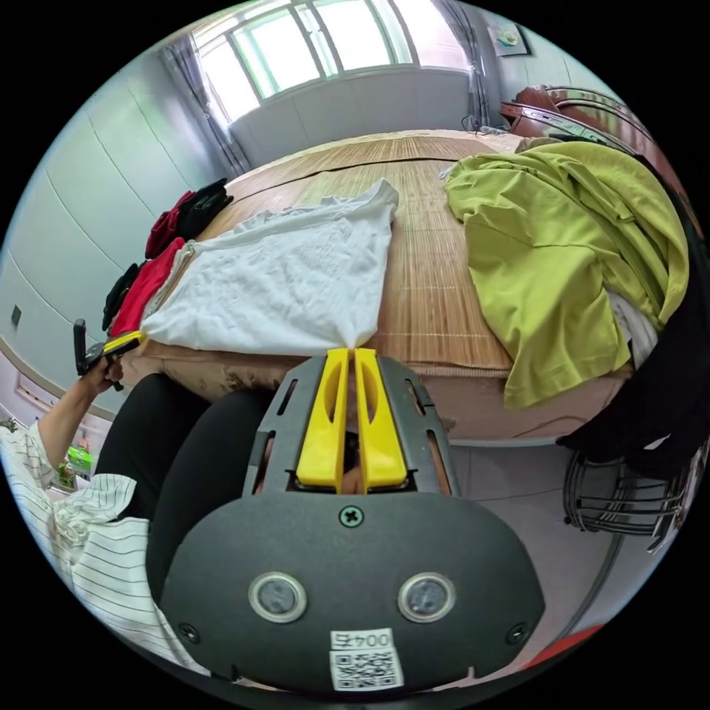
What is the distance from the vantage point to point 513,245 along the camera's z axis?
0.208 metres

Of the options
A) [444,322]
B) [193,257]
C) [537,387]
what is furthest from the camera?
[193,257]

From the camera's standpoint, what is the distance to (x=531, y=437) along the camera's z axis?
0.809ft

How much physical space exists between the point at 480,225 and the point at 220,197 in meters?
1.110

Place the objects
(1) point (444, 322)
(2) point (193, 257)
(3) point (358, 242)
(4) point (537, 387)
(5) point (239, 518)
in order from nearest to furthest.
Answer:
1. (5) point (239, 518)
2. (4) point (537, 387)
3. (1) point (444, 322)
4. (3) point (358, 242)
5. (2) point (193, 257)

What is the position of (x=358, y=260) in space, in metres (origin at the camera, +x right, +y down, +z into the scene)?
(0.004, -0.145, 0.275)

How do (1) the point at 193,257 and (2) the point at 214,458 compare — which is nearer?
(2) the point at 214,458

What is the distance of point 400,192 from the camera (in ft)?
1.307

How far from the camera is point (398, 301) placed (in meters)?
0.255

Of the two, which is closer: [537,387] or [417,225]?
[537,387]

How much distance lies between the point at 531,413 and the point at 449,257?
0.816 feet

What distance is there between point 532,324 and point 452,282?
0.125 m

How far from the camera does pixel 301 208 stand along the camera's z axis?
16.45 inches

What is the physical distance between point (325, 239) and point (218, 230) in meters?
0.604

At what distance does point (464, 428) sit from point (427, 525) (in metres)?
0.264

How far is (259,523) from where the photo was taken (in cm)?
4.1

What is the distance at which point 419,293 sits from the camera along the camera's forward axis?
252 millimetres

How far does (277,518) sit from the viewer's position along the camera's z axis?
1.69 inches

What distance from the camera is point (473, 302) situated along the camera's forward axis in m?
0.226

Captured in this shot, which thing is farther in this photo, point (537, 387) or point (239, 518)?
point (537, 387)

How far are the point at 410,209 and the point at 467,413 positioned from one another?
1.310 feet

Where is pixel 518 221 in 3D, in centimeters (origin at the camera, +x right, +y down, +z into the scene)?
(22.8, -19.7, 19.4)

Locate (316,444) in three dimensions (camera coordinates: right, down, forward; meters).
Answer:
(-0.014, 0.029, 0.069)
